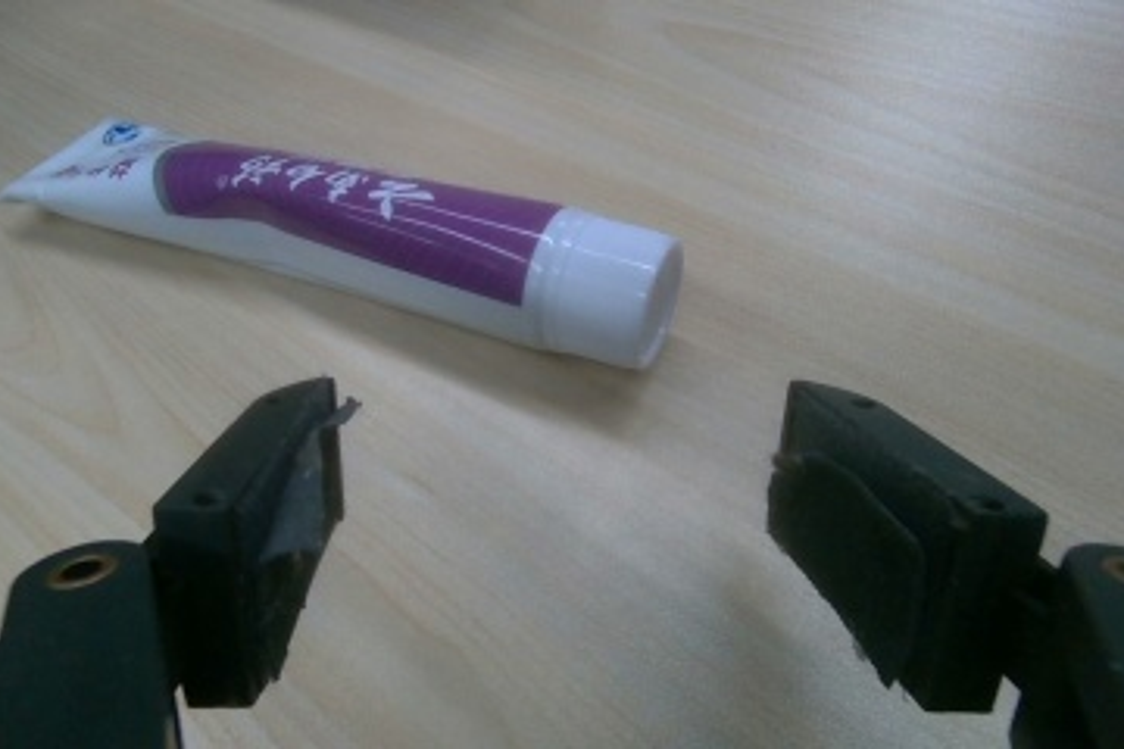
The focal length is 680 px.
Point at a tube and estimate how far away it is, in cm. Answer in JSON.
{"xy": [351, 235], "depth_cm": 14.6}
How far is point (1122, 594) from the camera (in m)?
0.057
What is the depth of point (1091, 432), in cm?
12.9
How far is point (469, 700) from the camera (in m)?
0.121
